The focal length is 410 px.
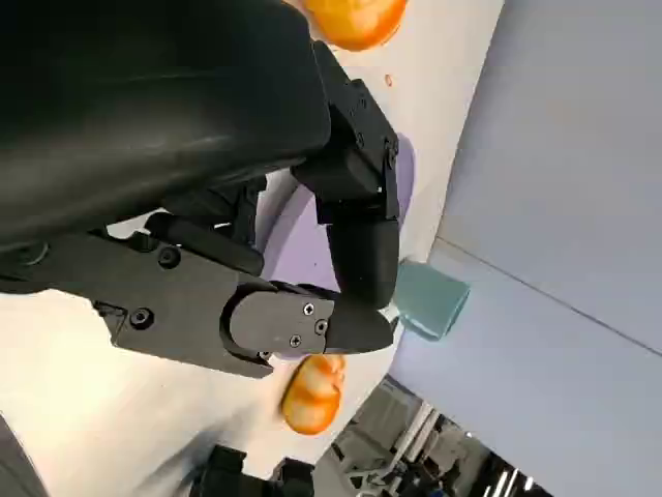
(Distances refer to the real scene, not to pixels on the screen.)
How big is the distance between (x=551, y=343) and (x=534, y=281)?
0.099m

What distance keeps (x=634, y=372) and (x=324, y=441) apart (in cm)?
46.6

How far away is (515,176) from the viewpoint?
1.770 ft

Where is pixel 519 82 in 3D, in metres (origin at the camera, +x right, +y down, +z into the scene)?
(0.225, -0.207, 0.497)

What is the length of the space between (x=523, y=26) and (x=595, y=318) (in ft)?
1.255

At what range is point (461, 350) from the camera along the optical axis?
0.701 meters

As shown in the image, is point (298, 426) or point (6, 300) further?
point (298, 426)

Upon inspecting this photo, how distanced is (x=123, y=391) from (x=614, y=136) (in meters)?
0.533

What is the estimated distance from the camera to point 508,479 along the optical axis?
345.8cm

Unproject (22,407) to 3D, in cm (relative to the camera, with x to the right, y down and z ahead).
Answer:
(-14.0, 7.0, 17.9)

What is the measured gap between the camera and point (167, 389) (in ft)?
0.863

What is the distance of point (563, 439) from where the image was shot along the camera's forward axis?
0.634 metres

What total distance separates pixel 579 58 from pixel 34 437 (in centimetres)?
57.6

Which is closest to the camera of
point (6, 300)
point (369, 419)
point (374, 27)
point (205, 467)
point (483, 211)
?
point (6, 300)

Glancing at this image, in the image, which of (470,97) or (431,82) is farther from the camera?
(470,97)

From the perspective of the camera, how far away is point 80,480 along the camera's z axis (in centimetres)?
23.3

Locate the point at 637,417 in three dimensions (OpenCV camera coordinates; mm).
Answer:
(410, 229, 549)

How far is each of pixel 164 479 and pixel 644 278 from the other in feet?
1.815

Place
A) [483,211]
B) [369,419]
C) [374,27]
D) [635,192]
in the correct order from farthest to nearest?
[369,419] → [483,211] → [635,192] → [374,27]

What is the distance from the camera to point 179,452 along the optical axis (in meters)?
0.313

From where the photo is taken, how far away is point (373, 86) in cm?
30.5

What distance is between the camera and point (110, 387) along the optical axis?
0.717ft

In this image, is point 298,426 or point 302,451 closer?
point 298,426
